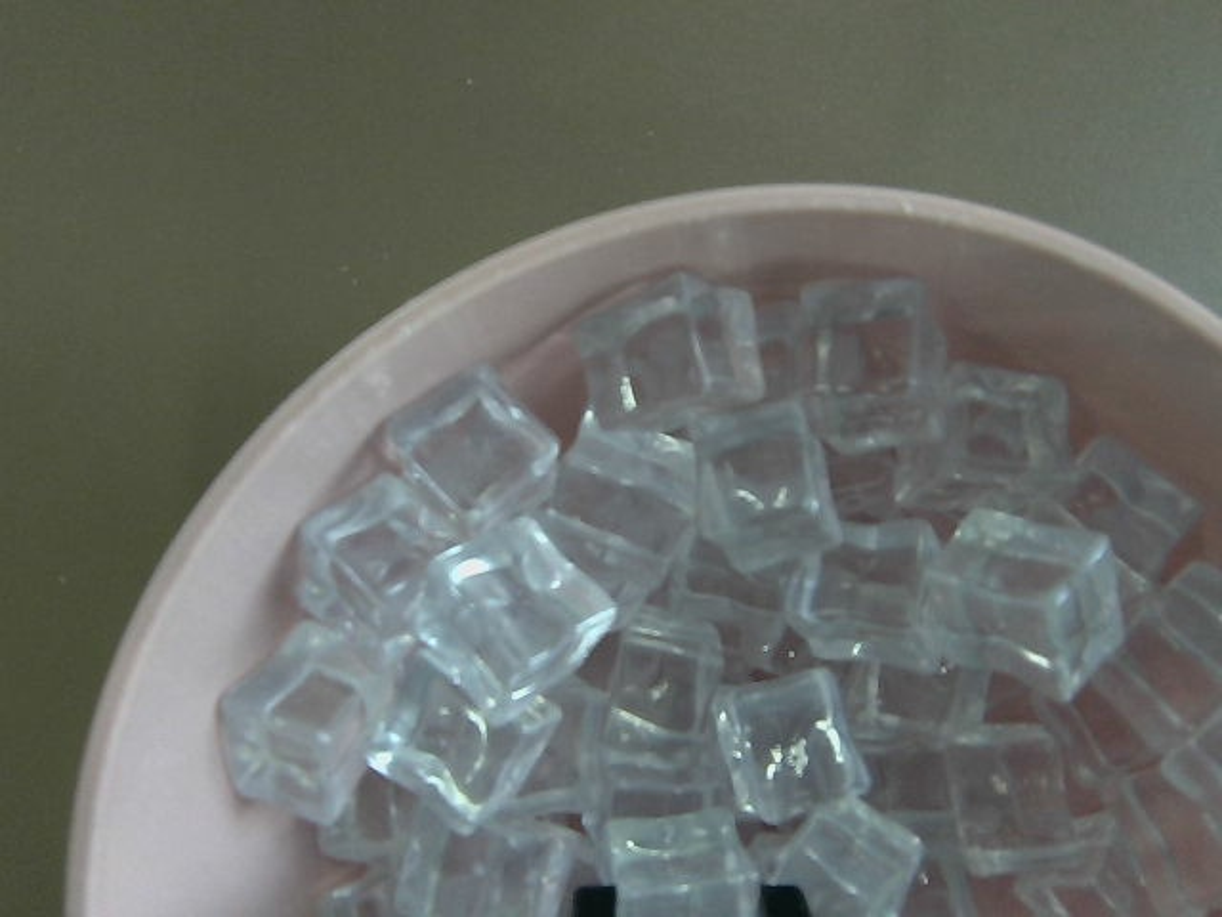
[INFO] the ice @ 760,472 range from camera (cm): 15.6
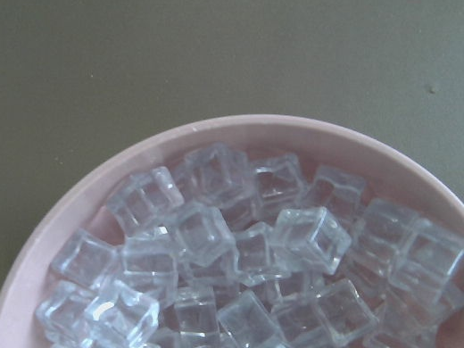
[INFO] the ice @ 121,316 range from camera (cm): 18.3
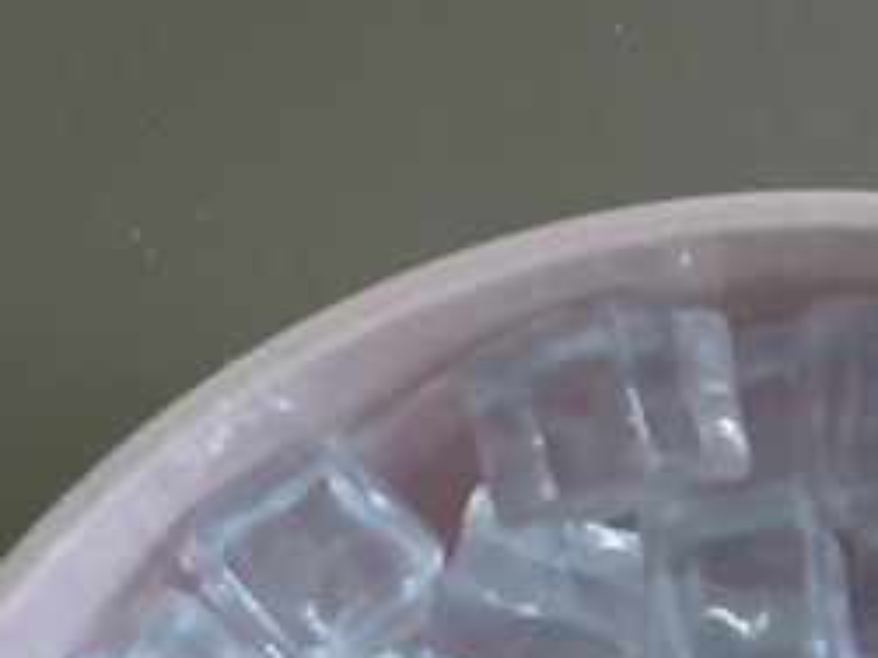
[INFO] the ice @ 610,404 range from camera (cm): 17.8
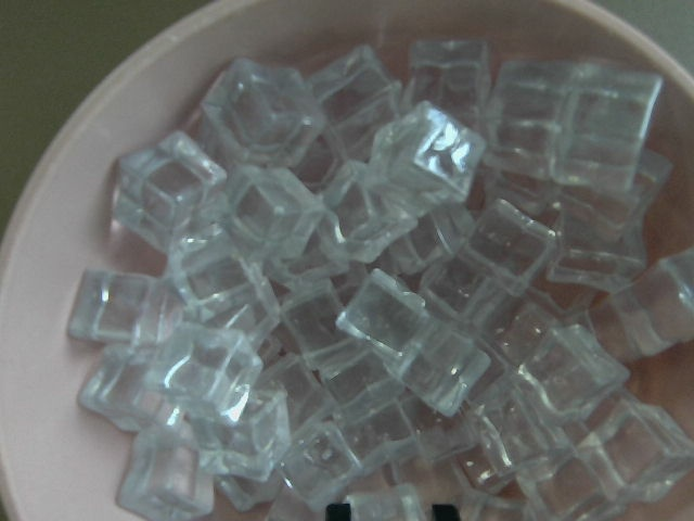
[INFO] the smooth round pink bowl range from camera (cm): 13.4
